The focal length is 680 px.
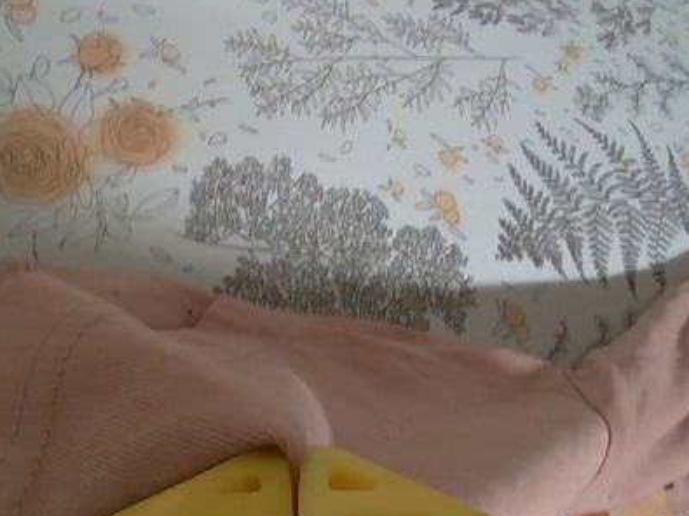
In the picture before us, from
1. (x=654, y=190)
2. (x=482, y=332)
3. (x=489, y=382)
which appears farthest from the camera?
(x=654, y=190)

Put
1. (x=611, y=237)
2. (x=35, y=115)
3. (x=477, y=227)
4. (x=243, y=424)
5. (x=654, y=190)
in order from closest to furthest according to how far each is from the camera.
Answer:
(x=243, y=424) < (x=35, y=115) < (x=477, y=227) < (x=611, y=237) < (x=654, y=190)

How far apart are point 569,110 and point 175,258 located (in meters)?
0.242

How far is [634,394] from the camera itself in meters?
0.294

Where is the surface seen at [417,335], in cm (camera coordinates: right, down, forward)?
(2.9, 3.1, 27.9)

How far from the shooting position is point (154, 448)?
0.331 ft

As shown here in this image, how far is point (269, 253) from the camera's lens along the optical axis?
269 millimetres

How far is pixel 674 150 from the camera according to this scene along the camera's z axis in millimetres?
409

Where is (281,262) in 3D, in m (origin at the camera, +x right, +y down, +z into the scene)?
(-0.025, 0.002, 0.270)

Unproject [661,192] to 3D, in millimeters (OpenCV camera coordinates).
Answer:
(174, -37, 390)

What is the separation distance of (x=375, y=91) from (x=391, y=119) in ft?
0.052

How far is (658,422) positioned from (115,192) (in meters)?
0.242

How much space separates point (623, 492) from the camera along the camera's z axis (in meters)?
0.295

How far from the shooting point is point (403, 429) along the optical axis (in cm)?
24.6

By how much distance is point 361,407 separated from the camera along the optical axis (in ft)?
0.814

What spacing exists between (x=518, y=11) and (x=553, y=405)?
23.3 cm

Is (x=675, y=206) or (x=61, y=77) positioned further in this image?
(x=675, y=206)

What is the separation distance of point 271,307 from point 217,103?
91 mm

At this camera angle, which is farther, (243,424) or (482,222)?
(482,222)

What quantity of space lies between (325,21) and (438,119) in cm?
7.3

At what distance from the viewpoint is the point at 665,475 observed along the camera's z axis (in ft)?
0.991

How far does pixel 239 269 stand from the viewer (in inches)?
10.26

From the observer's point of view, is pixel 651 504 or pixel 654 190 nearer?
pixel 651 504
